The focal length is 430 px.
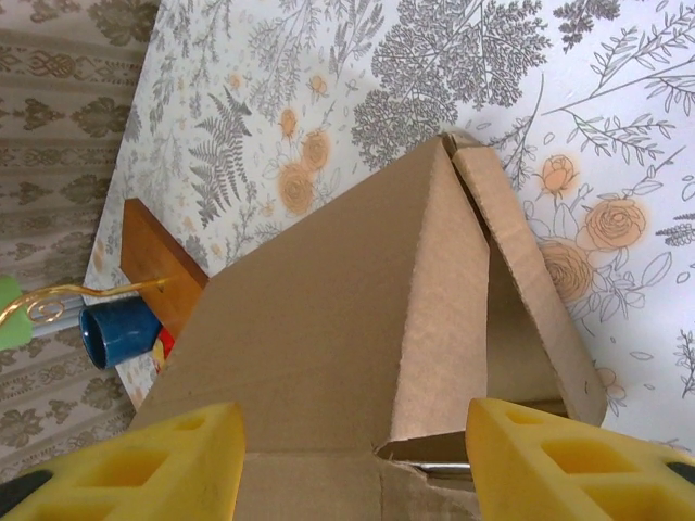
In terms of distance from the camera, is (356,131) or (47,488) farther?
(356,131)

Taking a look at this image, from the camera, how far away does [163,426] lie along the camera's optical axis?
0.078 m

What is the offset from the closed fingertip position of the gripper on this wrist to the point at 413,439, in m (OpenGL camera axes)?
(0.018, -0.020, -0.038)

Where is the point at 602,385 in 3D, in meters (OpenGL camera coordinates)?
(0.143, -0.071, -0.239)

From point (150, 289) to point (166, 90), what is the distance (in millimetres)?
257

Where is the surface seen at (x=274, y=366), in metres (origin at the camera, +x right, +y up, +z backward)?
(-0.036, -0.050, -0.199)

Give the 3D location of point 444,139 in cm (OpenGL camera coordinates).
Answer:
(4.8, 6.1, -21.4)

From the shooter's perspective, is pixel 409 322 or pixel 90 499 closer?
pixel 90 499

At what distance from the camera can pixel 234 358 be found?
24.0cm

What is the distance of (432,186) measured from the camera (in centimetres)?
19.2

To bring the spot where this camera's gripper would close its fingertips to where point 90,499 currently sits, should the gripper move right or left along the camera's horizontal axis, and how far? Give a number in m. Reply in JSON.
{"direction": "left", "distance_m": 0.037}

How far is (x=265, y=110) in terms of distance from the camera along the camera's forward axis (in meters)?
0.374

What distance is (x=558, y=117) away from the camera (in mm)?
227

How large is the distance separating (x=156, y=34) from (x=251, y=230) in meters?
0.248

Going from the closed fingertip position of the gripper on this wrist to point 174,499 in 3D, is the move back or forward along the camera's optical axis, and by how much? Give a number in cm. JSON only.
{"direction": "back", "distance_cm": 3.3}

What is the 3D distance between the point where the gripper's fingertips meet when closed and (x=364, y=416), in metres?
0.044

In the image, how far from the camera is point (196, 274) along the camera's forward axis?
495mm

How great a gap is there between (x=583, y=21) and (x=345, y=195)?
0.153 metres

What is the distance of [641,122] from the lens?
0.204 meters

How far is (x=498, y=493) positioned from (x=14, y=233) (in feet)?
2.522

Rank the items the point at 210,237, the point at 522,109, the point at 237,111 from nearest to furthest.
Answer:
the point at 522,109 → the point at 237,111 → the point at 210,237

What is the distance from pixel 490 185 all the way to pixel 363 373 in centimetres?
12.6

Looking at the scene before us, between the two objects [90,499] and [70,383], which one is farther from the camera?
[70,383]

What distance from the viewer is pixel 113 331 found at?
1.786ft

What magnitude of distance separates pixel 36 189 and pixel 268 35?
0.440 m

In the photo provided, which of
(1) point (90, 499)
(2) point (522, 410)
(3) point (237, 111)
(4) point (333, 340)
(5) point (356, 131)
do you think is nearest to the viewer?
(1) point (90, 499)

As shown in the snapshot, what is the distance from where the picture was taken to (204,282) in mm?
490
